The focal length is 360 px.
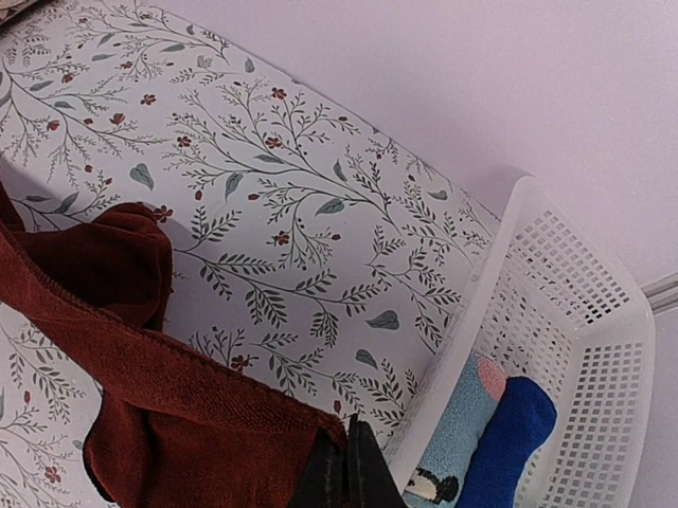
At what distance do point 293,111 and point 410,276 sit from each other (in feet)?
0.711

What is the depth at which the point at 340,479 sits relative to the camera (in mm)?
70

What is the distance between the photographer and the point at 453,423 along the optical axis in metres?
0.229

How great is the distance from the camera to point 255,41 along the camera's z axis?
0.377 metres

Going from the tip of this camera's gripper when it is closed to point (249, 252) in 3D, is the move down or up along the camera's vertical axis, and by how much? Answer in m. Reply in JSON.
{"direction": "up", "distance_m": 0.052}

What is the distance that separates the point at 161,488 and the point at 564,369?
0.425 metres

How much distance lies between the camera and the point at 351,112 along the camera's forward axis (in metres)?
0.404

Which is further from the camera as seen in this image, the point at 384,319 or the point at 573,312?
the point at 573,312

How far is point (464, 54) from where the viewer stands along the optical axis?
0.945 feet

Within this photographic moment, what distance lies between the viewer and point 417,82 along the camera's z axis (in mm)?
335

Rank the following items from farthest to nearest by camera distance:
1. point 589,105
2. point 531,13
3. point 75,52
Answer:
point 75,52
point 589,105
point 531,13

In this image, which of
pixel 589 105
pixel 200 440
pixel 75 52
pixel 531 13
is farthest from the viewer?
pixel 75 52

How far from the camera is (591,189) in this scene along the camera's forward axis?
1.049 feet

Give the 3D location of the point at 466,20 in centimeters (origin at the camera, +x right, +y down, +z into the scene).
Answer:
(11.1, -20.4, 26.1)

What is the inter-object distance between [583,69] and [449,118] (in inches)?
5.91

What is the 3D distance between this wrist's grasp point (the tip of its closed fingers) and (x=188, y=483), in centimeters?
15.8

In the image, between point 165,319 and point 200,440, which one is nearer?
point 200,440

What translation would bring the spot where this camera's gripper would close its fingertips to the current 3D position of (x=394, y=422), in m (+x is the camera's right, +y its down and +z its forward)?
(0.045, 0.093, 0.189)

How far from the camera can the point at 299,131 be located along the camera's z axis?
366 millimetres

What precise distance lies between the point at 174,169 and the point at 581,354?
50.0 centimetres

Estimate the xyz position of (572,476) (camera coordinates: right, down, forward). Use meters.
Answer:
(0.237, 0.230, 0.266)

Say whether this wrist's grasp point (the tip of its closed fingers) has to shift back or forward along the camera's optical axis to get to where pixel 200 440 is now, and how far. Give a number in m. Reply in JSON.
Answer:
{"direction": "forward", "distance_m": 0.086}

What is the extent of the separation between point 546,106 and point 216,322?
1.146 feet

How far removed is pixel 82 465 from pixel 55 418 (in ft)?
0.132

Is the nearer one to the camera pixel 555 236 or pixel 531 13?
pixel 531 13

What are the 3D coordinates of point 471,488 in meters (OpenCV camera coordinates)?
(0.097, 0.174, 0.215)

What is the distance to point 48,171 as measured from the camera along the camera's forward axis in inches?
10.09
